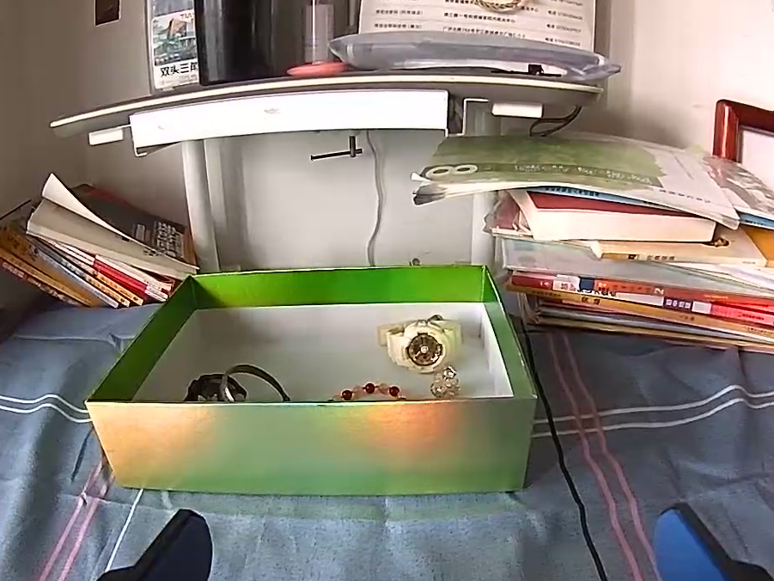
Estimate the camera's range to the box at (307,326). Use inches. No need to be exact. About 19 inches
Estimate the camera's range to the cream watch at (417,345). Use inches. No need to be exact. About 17 inches
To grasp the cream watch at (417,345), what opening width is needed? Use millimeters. About 60 millimeters
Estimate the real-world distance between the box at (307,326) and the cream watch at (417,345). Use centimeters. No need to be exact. About 11 centimeters
